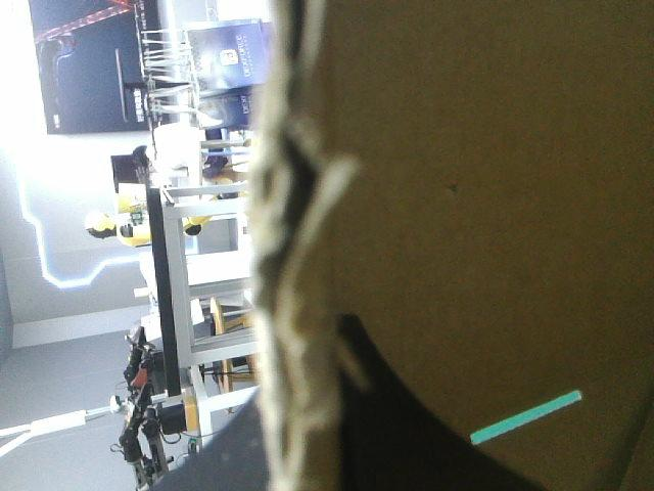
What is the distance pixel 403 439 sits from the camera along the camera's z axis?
0.226ft

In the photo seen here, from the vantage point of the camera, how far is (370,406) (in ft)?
0.26

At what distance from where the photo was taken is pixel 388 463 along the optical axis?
6.3 cm

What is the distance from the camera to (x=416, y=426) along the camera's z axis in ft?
0.24

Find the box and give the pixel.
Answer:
(491, 205)

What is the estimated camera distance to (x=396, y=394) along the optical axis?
82mm

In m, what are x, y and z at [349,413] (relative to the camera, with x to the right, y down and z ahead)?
(0.004, 0.029, 0.077)

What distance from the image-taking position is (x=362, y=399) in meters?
0.08

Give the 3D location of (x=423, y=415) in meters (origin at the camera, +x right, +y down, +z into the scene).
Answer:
(0.015, 0.029, 0.076)

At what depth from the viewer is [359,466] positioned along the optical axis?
63mm

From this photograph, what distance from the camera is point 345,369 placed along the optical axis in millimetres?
91
